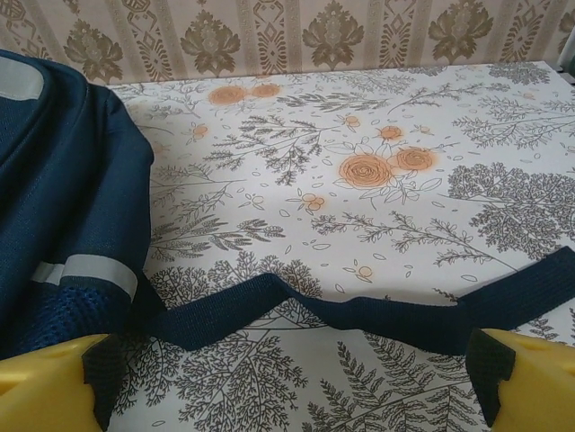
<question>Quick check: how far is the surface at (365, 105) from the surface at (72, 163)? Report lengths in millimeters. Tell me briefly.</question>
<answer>Looks like 254 mm.</answer>
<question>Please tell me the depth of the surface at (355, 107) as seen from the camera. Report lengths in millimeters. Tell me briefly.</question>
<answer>I'd say 334 mm.</answer>
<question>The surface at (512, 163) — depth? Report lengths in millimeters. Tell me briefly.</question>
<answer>About 266 mm from the camera.</answer>
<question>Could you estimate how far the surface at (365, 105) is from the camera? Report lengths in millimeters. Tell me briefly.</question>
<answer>Somewhere near 336 mm.</answer>
